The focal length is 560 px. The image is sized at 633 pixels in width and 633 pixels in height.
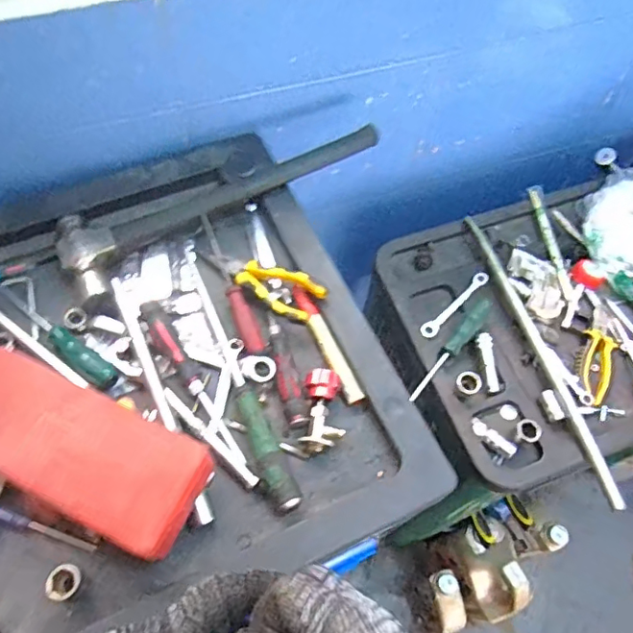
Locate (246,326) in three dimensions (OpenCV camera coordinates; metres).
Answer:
(-0.072, 0.010, 0.576)

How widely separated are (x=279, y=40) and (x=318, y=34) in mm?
44

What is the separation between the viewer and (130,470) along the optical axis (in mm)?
448

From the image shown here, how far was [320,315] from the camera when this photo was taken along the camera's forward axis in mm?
579

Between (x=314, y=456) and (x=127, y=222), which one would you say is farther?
(x=127, y=222)

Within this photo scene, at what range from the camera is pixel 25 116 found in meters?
0.573

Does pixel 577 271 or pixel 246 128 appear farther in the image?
pixel 577 271

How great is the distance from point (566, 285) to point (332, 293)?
42.0cm

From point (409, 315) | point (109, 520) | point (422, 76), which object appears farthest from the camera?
point (409, 315)

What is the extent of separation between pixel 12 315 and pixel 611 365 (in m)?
0.744

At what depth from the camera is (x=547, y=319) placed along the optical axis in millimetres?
802

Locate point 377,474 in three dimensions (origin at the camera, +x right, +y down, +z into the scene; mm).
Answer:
(57, 148, 529)

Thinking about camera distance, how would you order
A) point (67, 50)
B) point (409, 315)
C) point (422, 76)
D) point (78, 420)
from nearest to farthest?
point (78, 420)
point (67, 50)
point (422, 76)
point (409, 315)

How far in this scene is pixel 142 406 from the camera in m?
0.543

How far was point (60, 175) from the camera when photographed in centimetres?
62.4

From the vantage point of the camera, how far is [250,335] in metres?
0.575

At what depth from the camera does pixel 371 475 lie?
0.528 metres

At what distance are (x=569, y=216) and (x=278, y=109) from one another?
1.652 ft

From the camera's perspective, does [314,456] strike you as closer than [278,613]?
No

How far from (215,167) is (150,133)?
3.19 inches

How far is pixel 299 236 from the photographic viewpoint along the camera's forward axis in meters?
0.626

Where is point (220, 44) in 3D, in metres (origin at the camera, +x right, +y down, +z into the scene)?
(-0.099, -0.279, 0.577)
